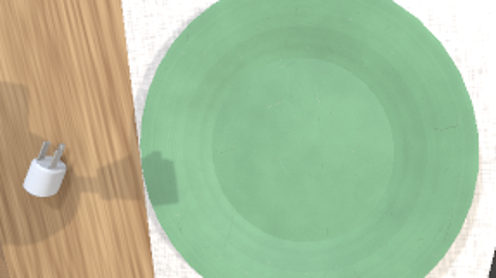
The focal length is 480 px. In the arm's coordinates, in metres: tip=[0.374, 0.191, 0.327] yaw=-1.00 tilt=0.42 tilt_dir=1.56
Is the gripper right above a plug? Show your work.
Plug: at (45, 173)
Spot straight below the gripper: (359, 140)
Error right in the picture ≈ -0.236 m
Error up in the picture ≈ -0.038 m
Picture right, in the arm's axes = (cos(yaw), sin(yaw)) = (cos(-1.00), sin(-1.00)) = (0.540, -0.841)
Picture up, in the arm's axes = (-sin(yaw), cos(yaw)) = (0.841, 0.540)
Move = error right * picture right + error up * picture up = -0.236 * (0.540, -0.841) + (-0.038) * (0.841, 0.540) = (-0.159, 0.178) m
Goal = tip + move = (0.374, 0.191) + (-0.159, 0.178) = (0.215, 0.369) m
Distance to move = sqrt((-0.159)^2 + 0.178^2) = 0.239 m
Lined up (within 0.02 m)? 0.239 >= 0.02, so no
